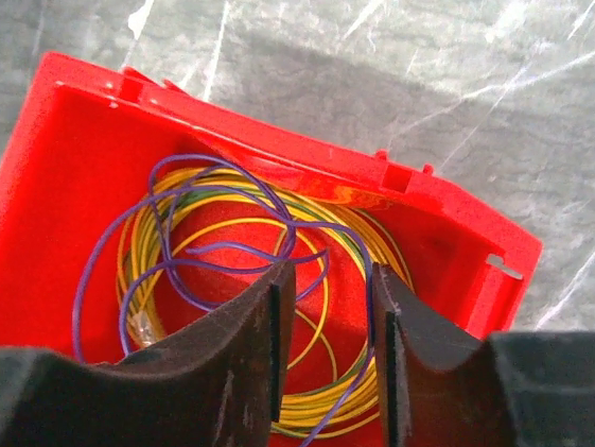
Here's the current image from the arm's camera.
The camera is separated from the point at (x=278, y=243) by 0.21 m.
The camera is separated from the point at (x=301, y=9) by 0.22 m.
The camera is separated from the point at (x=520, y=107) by 0.19 m.
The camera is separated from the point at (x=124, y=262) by 0.22 m.
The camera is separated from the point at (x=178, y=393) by 0.06 m.
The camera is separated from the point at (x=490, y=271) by 0.15 m.
